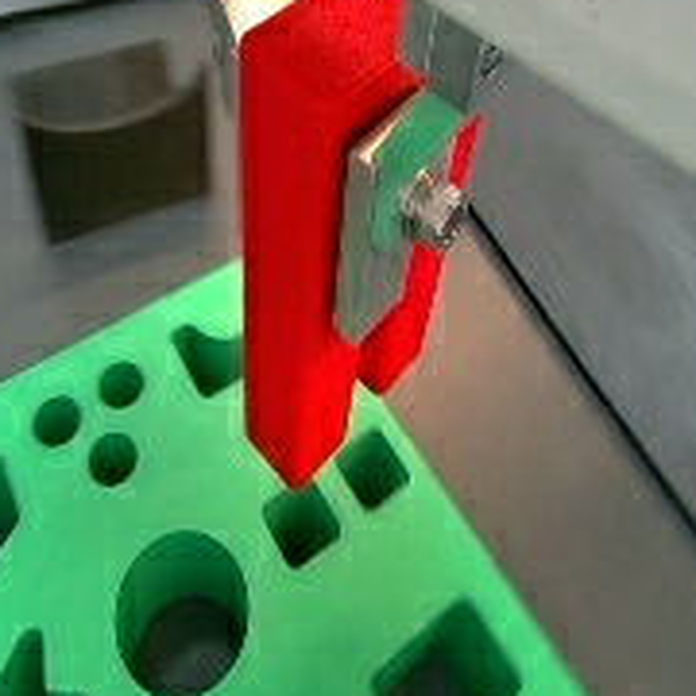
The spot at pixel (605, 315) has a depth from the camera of 15.3 inches.
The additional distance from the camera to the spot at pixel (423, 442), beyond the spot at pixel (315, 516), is 2.8 inches.
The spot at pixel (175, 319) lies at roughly 12.0 inches from the camera.
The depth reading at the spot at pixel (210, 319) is 12.1 inches.
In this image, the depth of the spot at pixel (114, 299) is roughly 14.6 inches.
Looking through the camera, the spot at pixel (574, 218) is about 16.2 inches away.
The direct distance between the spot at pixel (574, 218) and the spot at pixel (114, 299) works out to 11.7 inches.
